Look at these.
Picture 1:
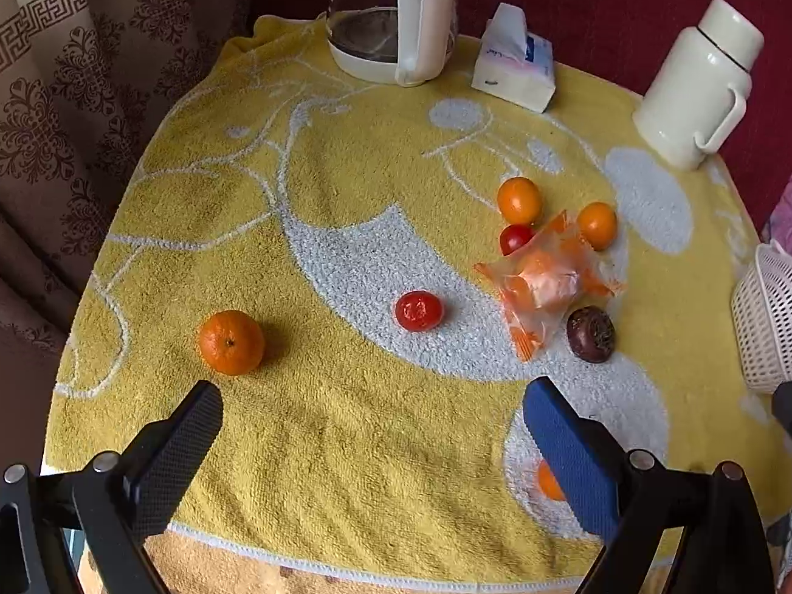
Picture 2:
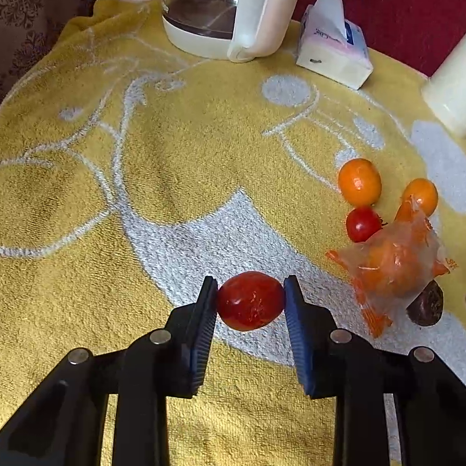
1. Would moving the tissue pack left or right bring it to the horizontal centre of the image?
left
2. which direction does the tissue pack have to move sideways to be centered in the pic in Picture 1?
left
